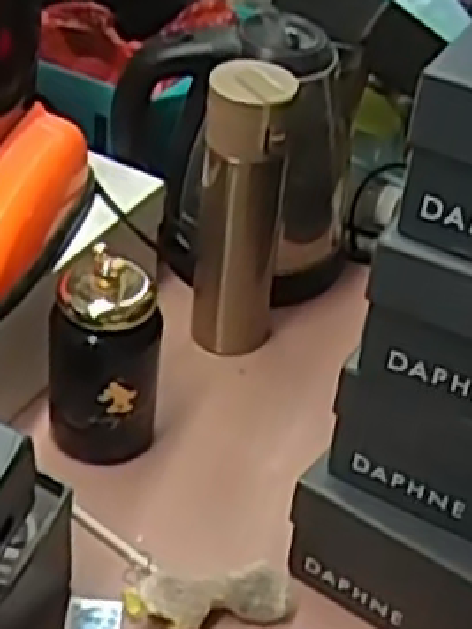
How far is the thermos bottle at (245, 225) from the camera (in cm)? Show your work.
Edge pixels: (256, 59), (222, 354)
Real span ≈ 23.3 cm
Apparent span = √((256 - 222)² + (354 - 59)²) = 297 px
Focal length ≈ 1130 px
Depth = focal length · real span / apparent span = 1130 · 23.3 / 297 = 88.6 cm
